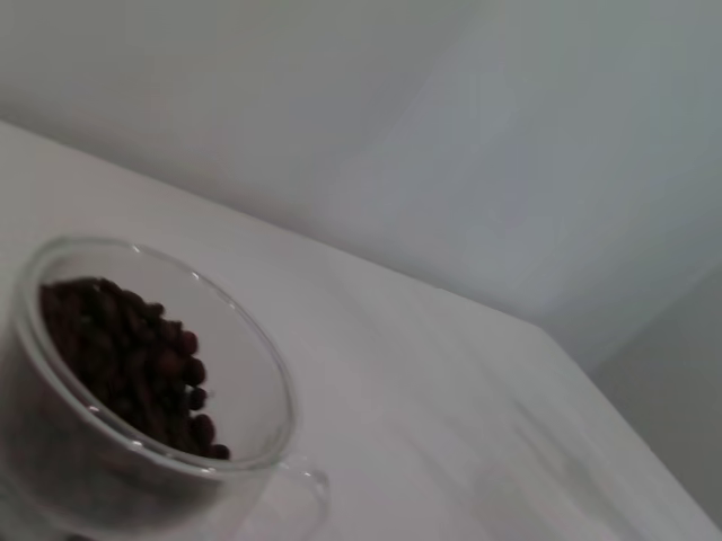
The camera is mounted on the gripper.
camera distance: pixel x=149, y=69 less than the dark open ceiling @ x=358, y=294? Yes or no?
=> not in the image
Where along the depth axis is the beans @ x=130, y=363, counting from the camera?
=> roughly 7.8 inches
